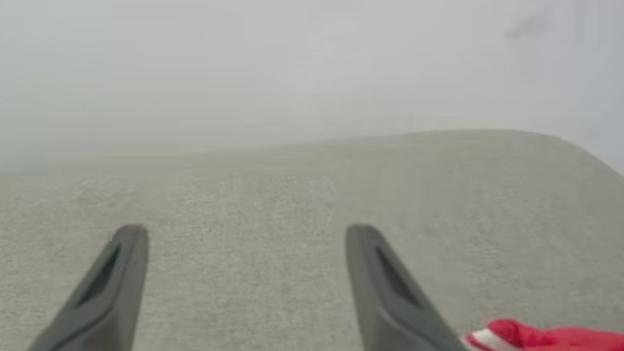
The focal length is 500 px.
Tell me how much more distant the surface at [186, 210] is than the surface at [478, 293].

around 6.0cm

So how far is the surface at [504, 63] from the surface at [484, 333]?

around 45.2cm

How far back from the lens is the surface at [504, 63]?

around 60.6cm

